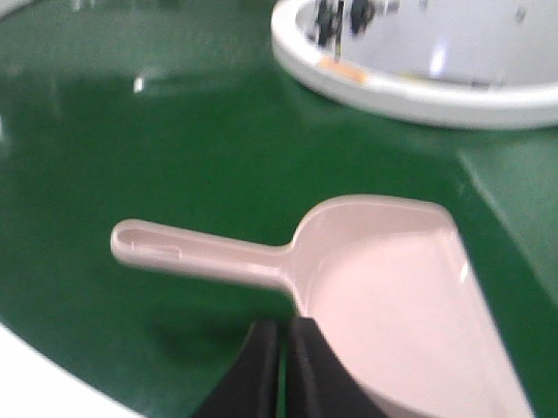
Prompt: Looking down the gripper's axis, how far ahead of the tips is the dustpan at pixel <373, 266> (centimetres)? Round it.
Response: 30

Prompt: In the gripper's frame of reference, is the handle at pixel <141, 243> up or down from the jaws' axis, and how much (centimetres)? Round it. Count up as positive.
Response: -7

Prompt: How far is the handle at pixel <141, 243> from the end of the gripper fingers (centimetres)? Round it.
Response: 25

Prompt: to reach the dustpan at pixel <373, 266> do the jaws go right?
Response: yes

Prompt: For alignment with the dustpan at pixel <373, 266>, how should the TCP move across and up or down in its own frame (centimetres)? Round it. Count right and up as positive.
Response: [8, -13]

